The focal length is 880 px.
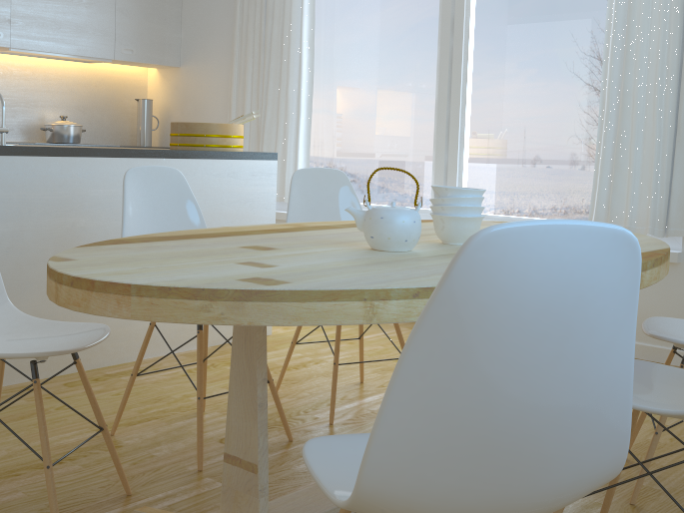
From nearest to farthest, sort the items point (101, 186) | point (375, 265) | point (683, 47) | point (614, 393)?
point (614, 393), point (375, 265), point (101, 186), point (683, 47)

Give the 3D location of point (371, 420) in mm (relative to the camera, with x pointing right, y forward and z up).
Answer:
(106, 3259, -593)

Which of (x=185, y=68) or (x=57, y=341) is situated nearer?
(x=57, y=341)

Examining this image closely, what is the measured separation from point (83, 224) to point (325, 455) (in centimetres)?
245

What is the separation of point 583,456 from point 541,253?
0.34 meters

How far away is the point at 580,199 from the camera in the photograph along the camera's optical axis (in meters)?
4.70

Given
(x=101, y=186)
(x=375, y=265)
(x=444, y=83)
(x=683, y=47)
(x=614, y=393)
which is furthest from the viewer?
(x=444, y=83)

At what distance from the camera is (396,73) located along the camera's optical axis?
17.6 feet

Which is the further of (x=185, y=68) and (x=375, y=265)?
(x=185, y=68)

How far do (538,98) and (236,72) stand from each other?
7.26 ft

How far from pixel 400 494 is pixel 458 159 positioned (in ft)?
13.3

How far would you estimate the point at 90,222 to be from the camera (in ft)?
12.1

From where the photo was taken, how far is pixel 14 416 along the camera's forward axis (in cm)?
309

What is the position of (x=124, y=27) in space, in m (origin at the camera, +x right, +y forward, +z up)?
(-1.53, 6.05, 1.61)

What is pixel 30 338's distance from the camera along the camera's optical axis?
2324mm

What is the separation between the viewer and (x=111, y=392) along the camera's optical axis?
3.44 meters

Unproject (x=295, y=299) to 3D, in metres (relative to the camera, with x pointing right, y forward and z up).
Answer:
(-0.08, 1.59, -0.08)

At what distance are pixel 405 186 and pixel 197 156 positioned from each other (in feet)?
5.51

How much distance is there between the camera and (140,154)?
384cm

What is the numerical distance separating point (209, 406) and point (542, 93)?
2.59 m

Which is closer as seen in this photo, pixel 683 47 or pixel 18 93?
pixel 683 47

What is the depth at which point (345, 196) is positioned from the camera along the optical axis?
3663mm

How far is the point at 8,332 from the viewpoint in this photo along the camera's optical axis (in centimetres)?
235
